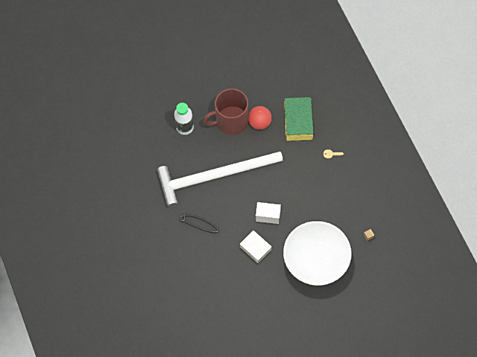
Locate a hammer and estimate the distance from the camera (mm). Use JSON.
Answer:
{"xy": [209, 175], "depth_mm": 2905}

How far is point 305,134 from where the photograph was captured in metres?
2.93

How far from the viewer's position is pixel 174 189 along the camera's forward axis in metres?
2.90

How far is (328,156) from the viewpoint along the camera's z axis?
2943 mm

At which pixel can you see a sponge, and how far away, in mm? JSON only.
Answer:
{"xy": [298, 118], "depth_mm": 2949}

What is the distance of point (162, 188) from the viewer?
2.90m

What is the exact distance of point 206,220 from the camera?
2.87 metres

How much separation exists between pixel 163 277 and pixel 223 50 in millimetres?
687

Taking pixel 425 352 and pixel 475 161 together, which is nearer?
pixel 425 352

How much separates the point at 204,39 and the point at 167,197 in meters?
0.50

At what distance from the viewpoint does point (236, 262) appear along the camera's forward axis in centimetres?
283.3

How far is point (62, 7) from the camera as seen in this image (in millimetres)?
3146

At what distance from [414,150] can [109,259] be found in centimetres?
86.1

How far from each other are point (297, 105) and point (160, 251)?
541 millimetres

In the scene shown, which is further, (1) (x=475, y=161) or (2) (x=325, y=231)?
(1) (x=475, y=161)

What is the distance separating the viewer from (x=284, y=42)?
121.59 inches

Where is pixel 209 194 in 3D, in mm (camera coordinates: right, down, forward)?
(-78, 43, 2910)

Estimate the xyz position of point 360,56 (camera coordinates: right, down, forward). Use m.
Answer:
(0.341, -0.341, 3.065)

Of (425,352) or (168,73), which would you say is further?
(168,73)
